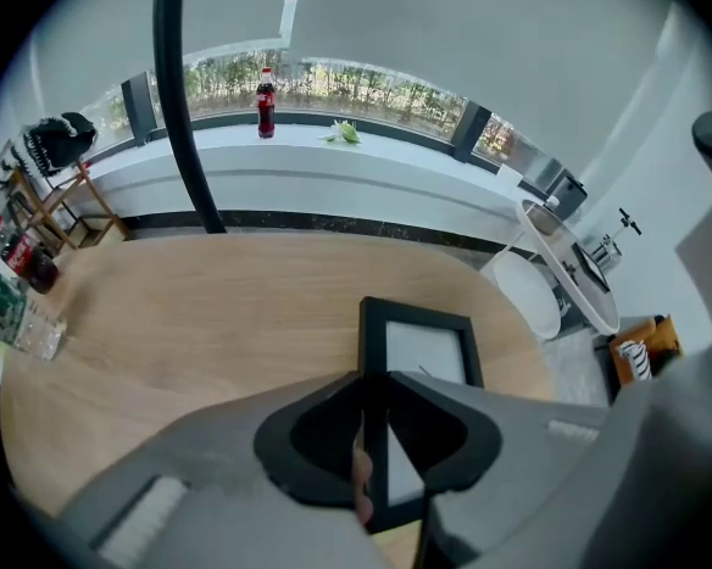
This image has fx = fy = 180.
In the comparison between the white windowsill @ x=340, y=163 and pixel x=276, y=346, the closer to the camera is pixel x=276, y=346.
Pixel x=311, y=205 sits 70 centimetres from the camera.
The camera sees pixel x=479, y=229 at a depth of 80 centimetres.
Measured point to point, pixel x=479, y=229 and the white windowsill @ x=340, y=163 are 75 centimetres apart.
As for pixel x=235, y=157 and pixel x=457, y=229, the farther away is pixel x=457, y=229.
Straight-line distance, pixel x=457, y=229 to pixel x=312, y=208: 70 centimetres.
